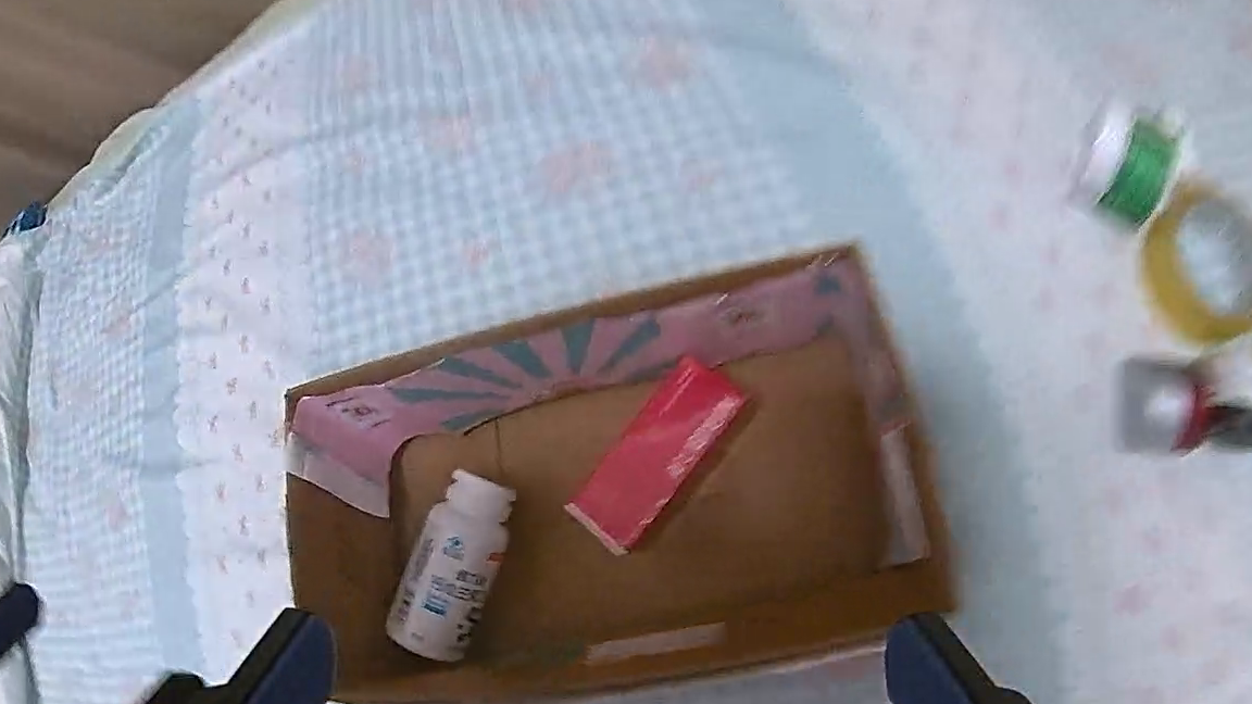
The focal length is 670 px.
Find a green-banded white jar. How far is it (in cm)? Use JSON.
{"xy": [1130, 162], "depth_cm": 27.0}
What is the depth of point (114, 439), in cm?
54.3
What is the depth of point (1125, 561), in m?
0.286
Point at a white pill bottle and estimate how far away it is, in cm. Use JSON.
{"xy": [451, 568], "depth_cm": 35.7}
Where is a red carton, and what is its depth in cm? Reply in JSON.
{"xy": [658, 454], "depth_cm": 33.9}
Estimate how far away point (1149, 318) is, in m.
0.304
